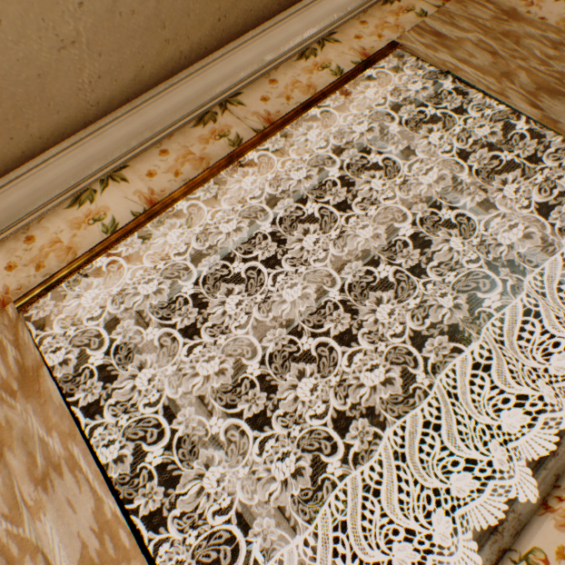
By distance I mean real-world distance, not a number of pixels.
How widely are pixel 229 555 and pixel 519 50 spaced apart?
33.9m

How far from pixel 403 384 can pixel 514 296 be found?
12.5 metres

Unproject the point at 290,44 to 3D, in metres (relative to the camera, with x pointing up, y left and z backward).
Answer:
(1.51, -0.05, -1.84)

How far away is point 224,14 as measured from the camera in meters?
1.63

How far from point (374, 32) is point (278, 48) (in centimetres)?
67

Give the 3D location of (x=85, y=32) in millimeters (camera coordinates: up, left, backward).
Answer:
(1119, 879, -1294)

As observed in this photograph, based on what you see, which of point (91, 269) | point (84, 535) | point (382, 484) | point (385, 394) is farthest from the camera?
point (385, 394)

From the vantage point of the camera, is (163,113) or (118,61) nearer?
(118,61)

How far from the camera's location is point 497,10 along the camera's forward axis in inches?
69.3

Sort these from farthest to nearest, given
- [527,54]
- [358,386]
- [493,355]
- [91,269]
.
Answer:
[358,386] → [493,355] → [527,54] → [91,269]

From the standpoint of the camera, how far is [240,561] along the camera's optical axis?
12.0 metres

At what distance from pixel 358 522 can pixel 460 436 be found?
5279mm

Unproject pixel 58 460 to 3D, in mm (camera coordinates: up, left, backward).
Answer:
(-608, 766, -994)

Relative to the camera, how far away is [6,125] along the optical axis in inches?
52.6

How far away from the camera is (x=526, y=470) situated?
1.10 metres

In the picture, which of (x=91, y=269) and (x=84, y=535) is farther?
(x=91, y=269)

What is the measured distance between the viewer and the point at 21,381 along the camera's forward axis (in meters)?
1.09

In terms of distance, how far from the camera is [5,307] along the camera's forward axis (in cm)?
120

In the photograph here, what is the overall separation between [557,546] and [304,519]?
2.69 ft

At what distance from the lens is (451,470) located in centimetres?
1034

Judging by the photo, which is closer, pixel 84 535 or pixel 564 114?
pixel 84 535

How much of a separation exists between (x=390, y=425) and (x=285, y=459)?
3616 cm

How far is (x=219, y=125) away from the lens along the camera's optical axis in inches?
66.2
